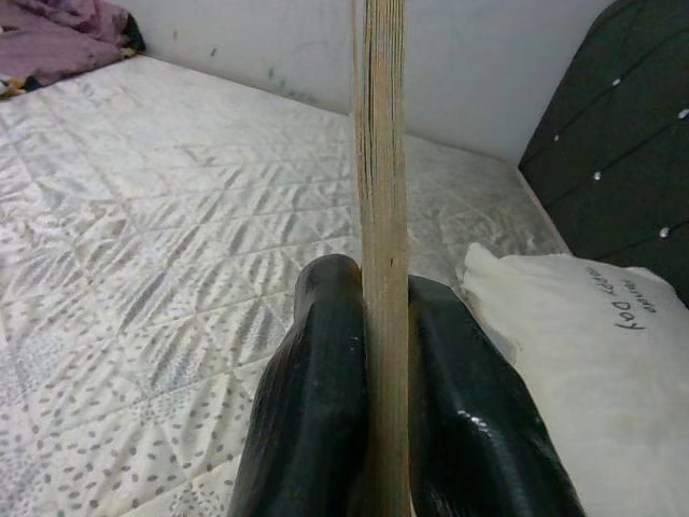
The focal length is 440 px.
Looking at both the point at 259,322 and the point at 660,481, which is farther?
the point at 259,322

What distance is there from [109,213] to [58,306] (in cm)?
21.1

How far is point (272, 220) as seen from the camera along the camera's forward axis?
802 mm

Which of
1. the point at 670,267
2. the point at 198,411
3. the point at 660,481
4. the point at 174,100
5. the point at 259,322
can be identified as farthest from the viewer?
the point at 174,100

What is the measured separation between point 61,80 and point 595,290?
47.97 inches

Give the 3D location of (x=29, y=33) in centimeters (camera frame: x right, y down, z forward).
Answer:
(-82.8, -58.0, 113.9)

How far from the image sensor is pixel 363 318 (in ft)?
0.23

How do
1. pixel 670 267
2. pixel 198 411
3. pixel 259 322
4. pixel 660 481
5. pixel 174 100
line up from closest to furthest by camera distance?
pixel 660 481, pixel 198 411, pixel 259 322, pixel 670 267, pixel 174 100

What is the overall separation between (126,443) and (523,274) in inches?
22.49

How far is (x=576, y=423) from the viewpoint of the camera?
0.45 meters

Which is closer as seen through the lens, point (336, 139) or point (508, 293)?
point (508, 293)

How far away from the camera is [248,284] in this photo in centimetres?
64.9

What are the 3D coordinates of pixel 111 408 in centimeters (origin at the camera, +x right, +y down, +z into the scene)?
(-24.4, 15.7, 44.9)

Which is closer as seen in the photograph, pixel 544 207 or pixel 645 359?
pixel 645 359

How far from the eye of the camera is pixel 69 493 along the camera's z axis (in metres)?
0.38

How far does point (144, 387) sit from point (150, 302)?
5.24 inches

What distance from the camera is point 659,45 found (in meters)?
0.91

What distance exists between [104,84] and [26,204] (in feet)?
1.87

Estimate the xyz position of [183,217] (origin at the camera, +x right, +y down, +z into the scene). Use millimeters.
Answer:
(-278, -68, 740)

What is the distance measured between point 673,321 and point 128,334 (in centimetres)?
68.0

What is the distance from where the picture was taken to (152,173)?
82.0cm

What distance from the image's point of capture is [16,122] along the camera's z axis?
850 mm

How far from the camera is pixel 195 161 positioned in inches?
35.53
